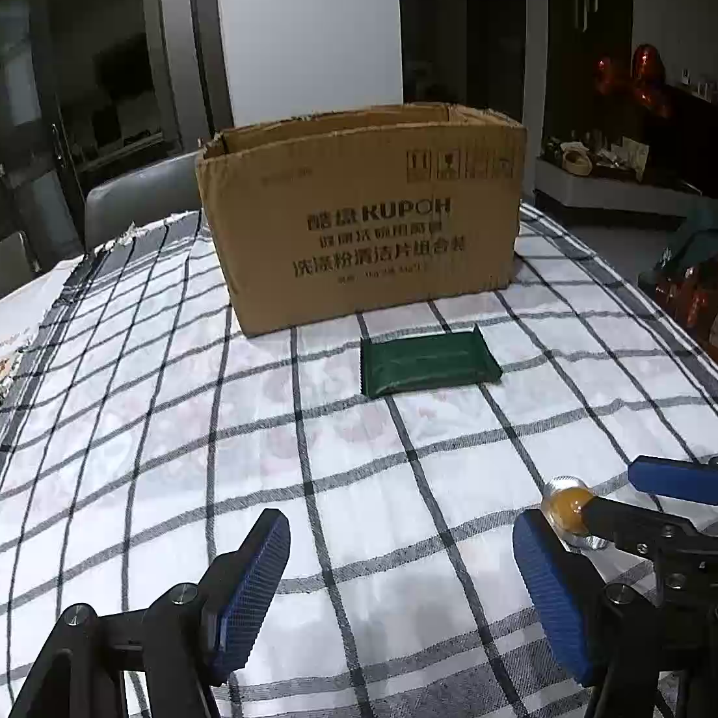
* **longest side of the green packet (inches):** 3.5
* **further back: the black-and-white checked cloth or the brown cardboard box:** brown cardboard box
